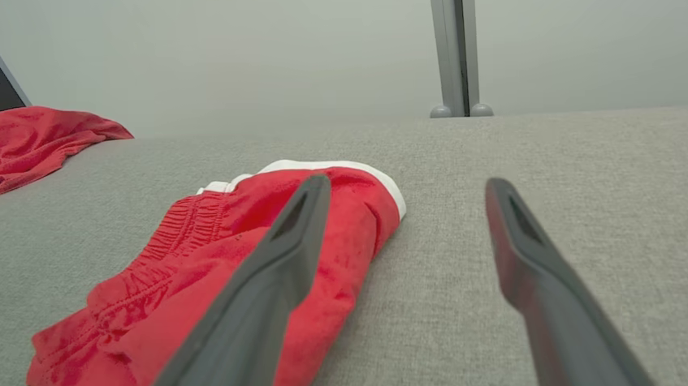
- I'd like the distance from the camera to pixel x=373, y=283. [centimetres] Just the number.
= 22.7
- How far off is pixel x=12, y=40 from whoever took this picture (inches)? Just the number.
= 36.9
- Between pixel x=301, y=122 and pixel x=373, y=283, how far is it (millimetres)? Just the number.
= 608
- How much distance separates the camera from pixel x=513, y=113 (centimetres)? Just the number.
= 63.5
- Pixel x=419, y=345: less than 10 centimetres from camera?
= No
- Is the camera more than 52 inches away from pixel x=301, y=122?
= No
